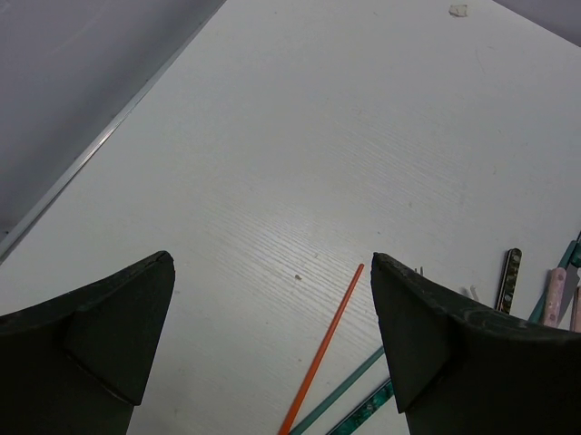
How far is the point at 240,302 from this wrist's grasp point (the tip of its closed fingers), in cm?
21.3

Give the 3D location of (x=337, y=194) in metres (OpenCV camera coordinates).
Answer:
(0.059, -0.029, 0.392)

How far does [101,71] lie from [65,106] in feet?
0.18

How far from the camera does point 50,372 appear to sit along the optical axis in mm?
73

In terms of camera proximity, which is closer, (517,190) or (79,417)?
(79,417)

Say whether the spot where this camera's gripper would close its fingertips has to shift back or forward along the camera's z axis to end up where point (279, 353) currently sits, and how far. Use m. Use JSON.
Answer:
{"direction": "forward", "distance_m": 0.190}

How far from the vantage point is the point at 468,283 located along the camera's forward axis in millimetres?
379

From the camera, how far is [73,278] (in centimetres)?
33.9

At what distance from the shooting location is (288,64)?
434 millimetres

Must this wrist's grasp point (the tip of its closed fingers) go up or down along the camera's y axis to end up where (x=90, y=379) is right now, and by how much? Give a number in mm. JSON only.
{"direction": "down", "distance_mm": 22}

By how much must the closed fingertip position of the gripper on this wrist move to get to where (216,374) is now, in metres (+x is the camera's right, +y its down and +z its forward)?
(-0.057, 0.126, 0.179)

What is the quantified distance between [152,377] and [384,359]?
8.67 inches

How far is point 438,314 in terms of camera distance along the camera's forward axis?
0.272 feet

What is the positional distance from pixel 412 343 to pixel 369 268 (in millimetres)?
277

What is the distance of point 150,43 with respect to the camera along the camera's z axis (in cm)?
42.0

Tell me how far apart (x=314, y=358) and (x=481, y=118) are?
354 mm

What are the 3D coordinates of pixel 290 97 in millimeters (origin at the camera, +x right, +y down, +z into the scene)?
(8, -146, 421)

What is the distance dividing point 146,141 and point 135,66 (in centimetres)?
10.1

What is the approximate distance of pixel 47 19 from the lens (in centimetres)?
30.1

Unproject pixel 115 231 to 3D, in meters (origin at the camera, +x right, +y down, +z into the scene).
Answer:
(-0.168, 0.011, 0.356)

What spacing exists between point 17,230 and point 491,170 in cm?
52.5

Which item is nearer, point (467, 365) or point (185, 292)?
point (467, 365)

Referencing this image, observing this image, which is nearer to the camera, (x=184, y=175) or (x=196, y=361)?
(x=196, y=361)

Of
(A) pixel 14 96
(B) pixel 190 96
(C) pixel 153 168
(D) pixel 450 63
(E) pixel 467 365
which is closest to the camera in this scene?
(E) pixel 467 365

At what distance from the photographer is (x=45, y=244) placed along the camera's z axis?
1.135ft

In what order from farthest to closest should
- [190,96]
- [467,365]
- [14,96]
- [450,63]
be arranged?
[450,63], [190,96], [14,96], [467,365]

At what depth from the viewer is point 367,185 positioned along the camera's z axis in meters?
0.40
